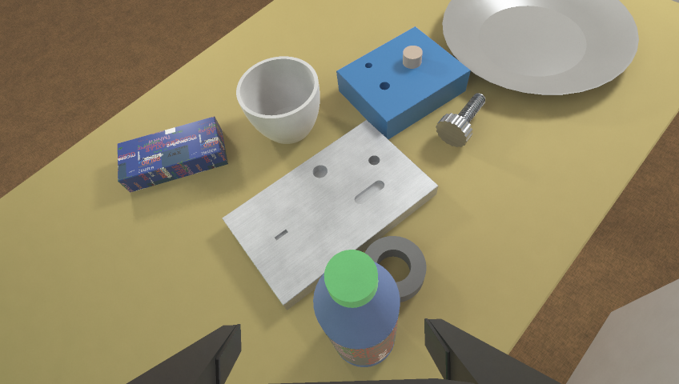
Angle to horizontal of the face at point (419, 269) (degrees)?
0 deg
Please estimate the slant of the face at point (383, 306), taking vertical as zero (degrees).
25 deg
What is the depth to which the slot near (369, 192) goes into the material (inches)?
0.2 inches
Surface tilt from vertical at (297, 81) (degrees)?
11 deg
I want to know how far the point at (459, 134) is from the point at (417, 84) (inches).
3.1 inches
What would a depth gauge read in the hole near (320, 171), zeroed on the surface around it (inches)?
0.4 inches
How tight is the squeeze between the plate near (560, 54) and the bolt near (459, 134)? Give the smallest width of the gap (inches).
0.9 inches
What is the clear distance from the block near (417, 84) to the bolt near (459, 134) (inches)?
0.9 inches
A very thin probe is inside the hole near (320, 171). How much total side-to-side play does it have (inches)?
0.6 inches
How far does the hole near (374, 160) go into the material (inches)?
0.5 inches
